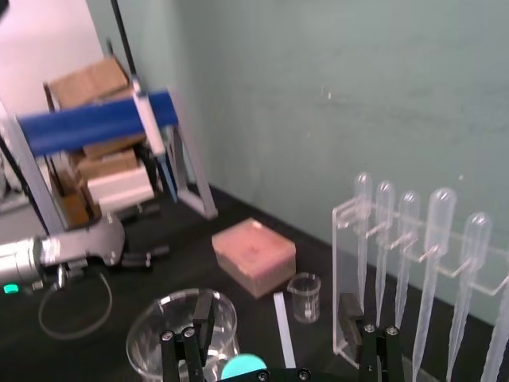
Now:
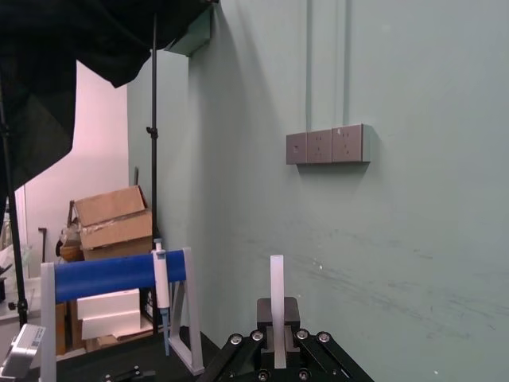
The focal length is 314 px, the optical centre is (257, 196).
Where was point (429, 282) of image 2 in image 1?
[463, 76]
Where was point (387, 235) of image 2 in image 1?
[411, 31]
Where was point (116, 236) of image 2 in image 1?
hidden
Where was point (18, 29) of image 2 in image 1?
out of view
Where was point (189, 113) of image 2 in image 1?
out of view
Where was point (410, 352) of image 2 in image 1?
[433, 163]
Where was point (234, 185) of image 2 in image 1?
[218, 23]
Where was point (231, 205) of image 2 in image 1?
[220, 51]
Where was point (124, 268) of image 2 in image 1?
[103, 115]
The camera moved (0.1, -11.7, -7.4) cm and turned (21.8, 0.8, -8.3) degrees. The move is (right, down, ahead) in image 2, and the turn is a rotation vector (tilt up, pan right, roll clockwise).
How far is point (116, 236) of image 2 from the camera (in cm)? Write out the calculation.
Match in image 1: hidden, so can't triangulate
Estimated depth ≈ 173.7 cm
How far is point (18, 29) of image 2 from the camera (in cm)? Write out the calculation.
Match in image 1: out of view, so can't triangulate
Estimated depth ≈ 99.2 cm
